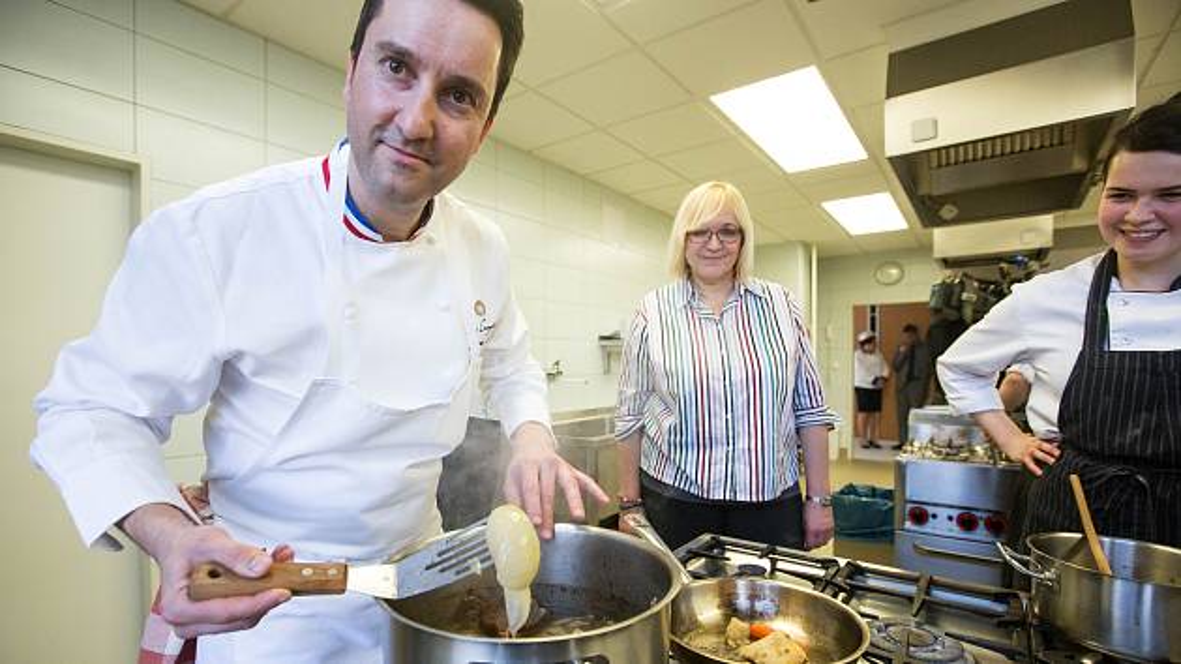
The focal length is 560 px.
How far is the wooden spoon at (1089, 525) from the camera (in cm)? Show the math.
Edges: (1071, 475), (1105, 575)
Physical size parallel to the image plane ≈ 17.0 cm
Apparent size = √((1105 - 1071)² + (575 - 475)²) = 106 px
Depth = focal length · physical size / apparent size = 560 · 17.0 / 106 = 89.8 cm
